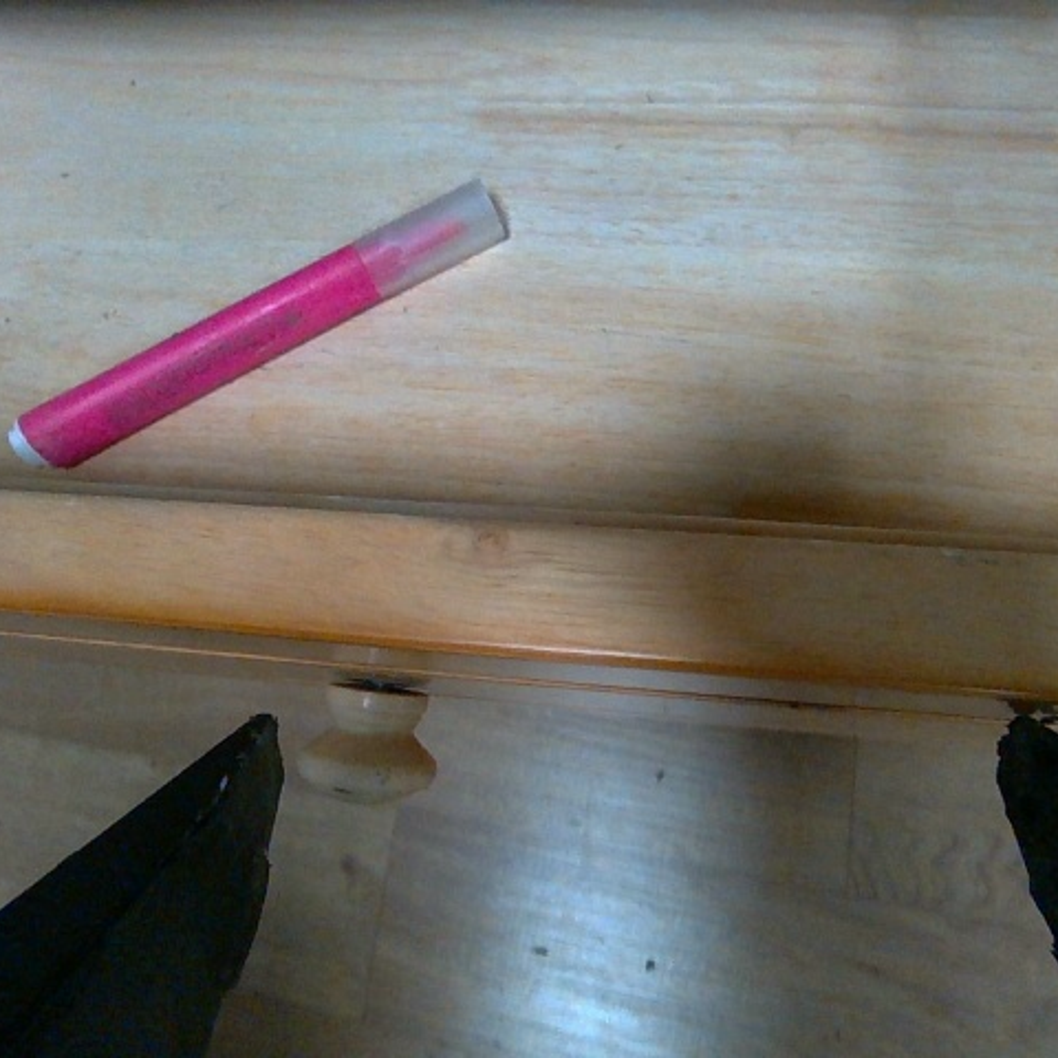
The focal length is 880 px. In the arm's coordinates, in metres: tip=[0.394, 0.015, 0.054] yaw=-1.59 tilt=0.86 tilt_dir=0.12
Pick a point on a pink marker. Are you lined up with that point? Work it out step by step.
Pink marker: pixel (78, 424)
Spot straight below the gripper: (680, 812)
Gap right in the image ≈ -0.131 m
Gap up in the image ≈ 0.078 m
Image right, in the arm's axes = (cos(yaw), sin(yaw)) = (cos(-1.59), sin(-1.59)) = (-0.019, -1.000)
Image up, in the arm's axes = (-sin(yaw), cos(yaw)) = (1.000, -0.019)
Move = gap right * image right + gap up * image up = -0.131 * (-0.019, -1.000) + 0.078 * (1.000, -0.019) = (0.080, 0.130) m
New position = tip + move = (0.394, 0.015) + (0.080, 0.130) = (0.474, 0.145) m
Distance to move = sqrt(0.080^2 + 0.130^2) = 0.153 m
Lined up (within 0.02 m)? 0.153 >= 0.02, so no
